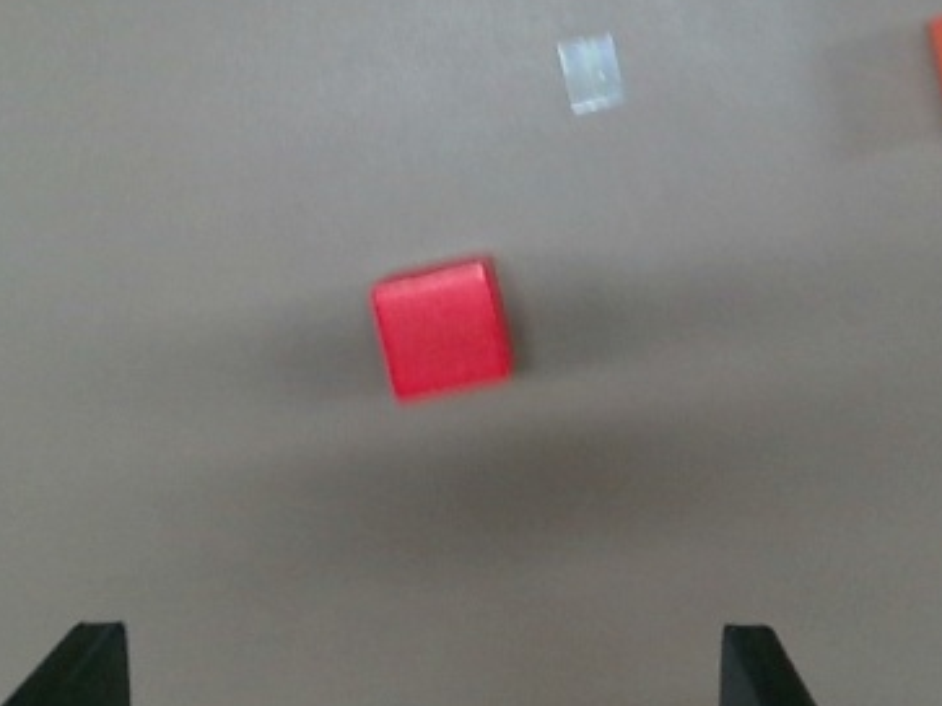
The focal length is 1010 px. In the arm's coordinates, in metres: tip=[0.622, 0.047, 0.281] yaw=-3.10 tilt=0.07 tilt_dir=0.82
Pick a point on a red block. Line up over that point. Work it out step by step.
Red block: at (442, 328)
Spot straight below the gripper: (495, 337)
Error right in the image ≈ -0.022 m
Error up in the image ≈ 0.004 m
Image right, in the arm's axes = (cos(yaw), sin(yaw)) = (cos(-3.10), sin(-3.10)) = (-0.999, -0.042)
Image up, in the arm's axes = (-sin(yaw), cos(yaw)) = (0.042, -0.999)
Move = error right × image right + error up × image up = -0.022 × (-0.999, -0.042) + 0.004 × (0.042, -0.999) = (0.022, -0.003) m
Target = tip + move = (0.622, 0.047) + (0.022, -0.003) = (0.644, 0.044) m
Distance to move = √(0.022² + (-0.003)²) = 0.022 m
Lined up already (within 0.02 m)? 0.022 ≥ 0.02, so no
